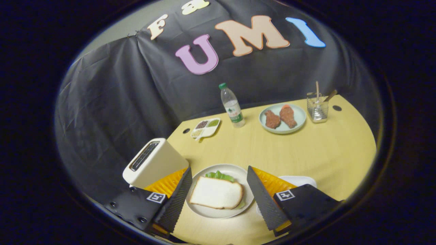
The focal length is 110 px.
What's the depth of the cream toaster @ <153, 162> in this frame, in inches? 10.5in.
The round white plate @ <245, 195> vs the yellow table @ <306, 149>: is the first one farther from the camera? Nope.
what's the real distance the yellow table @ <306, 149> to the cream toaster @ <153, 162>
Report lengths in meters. 0.475m.
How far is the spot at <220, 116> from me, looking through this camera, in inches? 26.6in.
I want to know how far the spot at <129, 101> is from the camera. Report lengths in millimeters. 634mm.
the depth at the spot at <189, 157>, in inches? 18.0in.
